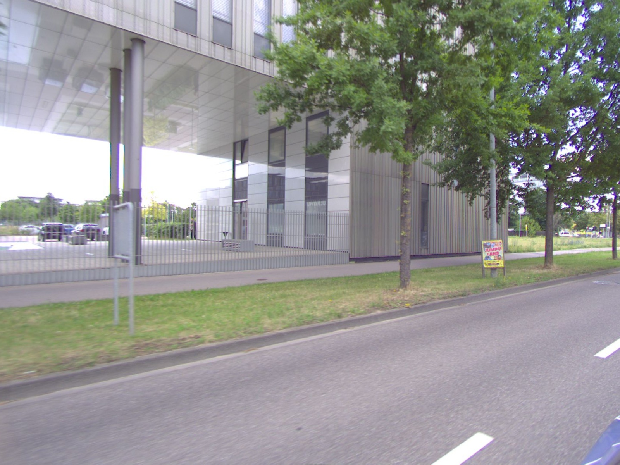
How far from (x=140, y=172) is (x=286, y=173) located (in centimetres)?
1011

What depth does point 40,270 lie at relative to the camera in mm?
10782

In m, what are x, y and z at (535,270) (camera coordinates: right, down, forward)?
(8.37, 1.35, 14.07)

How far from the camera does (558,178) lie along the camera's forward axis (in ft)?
49.5

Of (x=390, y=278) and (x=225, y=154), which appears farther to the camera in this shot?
(x=225, y=154)

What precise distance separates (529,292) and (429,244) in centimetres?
1172

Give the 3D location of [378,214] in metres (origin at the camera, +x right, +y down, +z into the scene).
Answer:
(3.33, -0.85, 18.66)

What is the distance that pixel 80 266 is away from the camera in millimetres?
11496

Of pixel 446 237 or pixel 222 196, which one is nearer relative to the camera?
pixel 446 237

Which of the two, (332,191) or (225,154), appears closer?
(332,191)

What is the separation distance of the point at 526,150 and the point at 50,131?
26617mm

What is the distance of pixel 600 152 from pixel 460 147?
17.4 ft

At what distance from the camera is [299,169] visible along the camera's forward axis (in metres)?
20.6

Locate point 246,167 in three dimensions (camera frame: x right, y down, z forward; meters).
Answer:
(-4.14, -4.08, 25.21)

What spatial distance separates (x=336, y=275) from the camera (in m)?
13.0

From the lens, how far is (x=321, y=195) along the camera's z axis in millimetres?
19199

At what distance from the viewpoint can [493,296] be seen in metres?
9.15

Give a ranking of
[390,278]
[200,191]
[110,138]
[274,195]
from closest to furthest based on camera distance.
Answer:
[390,278], [110,138], [274,195], [200,191]

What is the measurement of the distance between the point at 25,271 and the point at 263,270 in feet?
22.8

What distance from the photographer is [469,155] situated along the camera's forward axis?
1655 centimetres

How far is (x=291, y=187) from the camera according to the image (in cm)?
2109

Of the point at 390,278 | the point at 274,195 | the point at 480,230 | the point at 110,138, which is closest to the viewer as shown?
the point at 390,278

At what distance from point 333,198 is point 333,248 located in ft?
8.95
